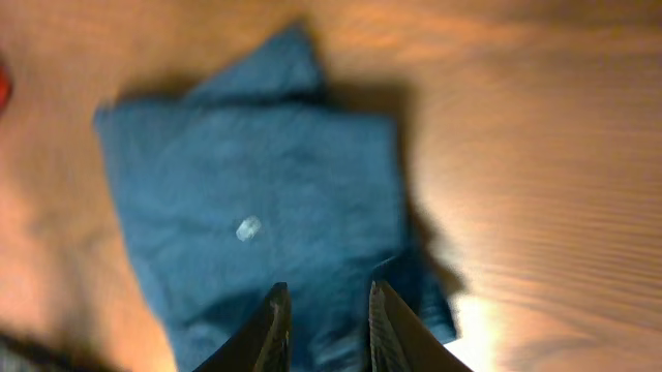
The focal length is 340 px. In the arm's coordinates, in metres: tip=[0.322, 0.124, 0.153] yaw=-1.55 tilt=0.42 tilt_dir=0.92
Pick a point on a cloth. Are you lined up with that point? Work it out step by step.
Cloth: pixel (249, 176)
Spot straight below the gripper: (398, 201)
Offset right in the image ≈ -0.113 m
Offset up in the image ≈ 0.012 m
Image right, in the arm's axes = (cos(yaw), sin(yaw)) = (cos(-1.55), sin(-1.55)) = (0.021, -1.000)
Image up, in the arm's axes = (-sin(yaw), cos(yaw)) = (1.000, 0.021)
Move = offset right × image right + offset up × image up = -0.113 × (0.021, -1.000) + 0.012 × (1.000, 0.021) = (0.010, 0.113) m
New position = tip + move = (0.322, 0.124) + (0.010, 0.113) = (0.332, 0.237) m
Distance to move = √(0.010² + 0.113²) = 0.113 m
Lined up (within 0.02 m)? 0.113 ≥ 0.02, so no
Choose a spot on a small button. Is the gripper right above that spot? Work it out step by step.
Small button: pixel (249, 227)
Spot straight below the gripper: (398, 201)
Offset right in the image ≈ -0.117 m
Offset up in the image ≈ -0.030 m
Image right, in the arm's axes = (cos(yaw), sin(yaw)) = (cos(-1.55), sin(-1.55)) = (0.021, -1.000)
Image up, in the arm's axes = (-sin(yaw), cos(yaw)) = (1.000, 0.021)
Move = offset right × image right + offset up × image up = -0.117 × (0.021, -1.000) + (-0.030) × (1.000, 0.021) = (-0.032, 0.116) m
New position = tip + move = (0.322, 0.124) + (-0.032, 0.116) = (0.290, 0.240) m
Distance to move = √((-0.032)² + 0.116²) = 0.120 m
Lined up (within 0.02 m)? 0.120 ≥ 0.02, so no
